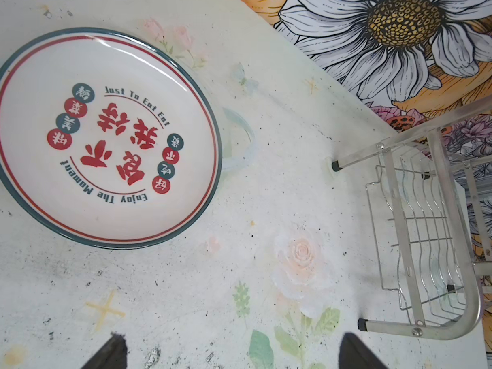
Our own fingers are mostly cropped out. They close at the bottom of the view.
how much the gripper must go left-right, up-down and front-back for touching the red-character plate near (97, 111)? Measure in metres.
left: 0.129 / up: 0.038 / forward: 0.211
